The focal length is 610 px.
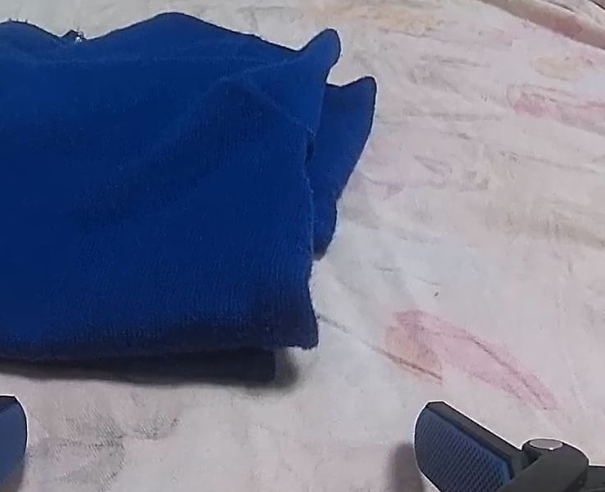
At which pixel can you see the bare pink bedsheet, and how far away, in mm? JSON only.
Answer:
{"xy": [564, 245], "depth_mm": 233}

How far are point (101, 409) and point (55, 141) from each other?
11.9 cm

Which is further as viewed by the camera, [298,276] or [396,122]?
[396,122]

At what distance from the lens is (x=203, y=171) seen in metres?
0.20

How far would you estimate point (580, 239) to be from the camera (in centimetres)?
23.7

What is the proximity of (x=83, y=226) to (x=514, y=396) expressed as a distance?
0.475 feet

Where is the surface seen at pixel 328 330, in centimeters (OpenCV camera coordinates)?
(0.8, 2.6, 19.1)

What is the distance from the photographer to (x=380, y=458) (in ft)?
0.51

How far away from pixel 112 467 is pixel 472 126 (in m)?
0.25

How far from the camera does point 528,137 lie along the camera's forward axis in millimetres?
310

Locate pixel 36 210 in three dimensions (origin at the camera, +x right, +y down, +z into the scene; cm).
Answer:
(-9.0, -1.3, 19.4)

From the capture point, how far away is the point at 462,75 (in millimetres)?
373

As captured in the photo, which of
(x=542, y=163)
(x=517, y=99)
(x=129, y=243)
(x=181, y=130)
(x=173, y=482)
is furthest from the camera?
(x=517, y=99)

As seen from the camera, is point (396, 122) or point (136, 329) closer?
point (136, 329)

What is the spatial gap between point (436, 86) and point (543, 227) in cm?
14.5

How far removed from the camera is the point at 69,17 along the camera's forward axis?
45.7 cm

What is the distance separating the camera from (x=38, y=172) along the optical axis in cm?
21.1

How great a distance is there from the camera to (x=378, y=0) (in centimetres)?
50.4
